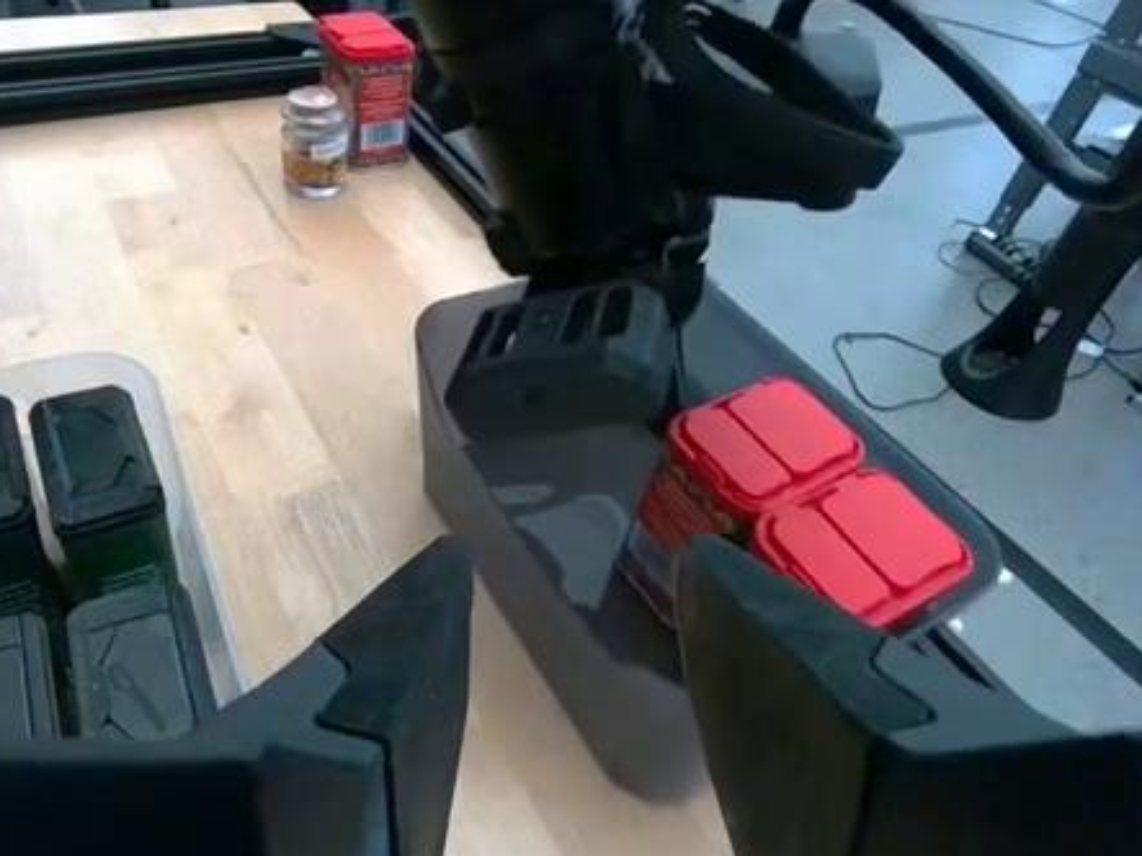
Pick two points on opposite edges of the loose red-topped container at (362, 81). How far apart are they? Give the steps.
Actual size ≈ 9.6 cm
Edges: (362, 11), (385, 164)
Size in pixels = √((385 − 362)² + (164 − 11)²) = 155 px
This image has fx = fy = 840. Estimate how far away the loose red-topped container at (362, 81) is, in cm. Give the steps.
Depth = focal length × actual size / size in pixels = 840 × 9.6 / 155 = 52.0 cm
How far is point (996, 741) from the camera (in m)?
0.057
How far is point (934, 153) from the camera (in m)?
2.909
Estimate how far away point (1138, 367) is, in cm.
206.8
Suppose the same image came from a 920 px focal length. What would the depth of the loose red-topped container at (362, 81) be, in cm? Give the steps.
Depth = focal length × actual size / size in pixels = 920 × 9.6 / 155 = 57.0 cm
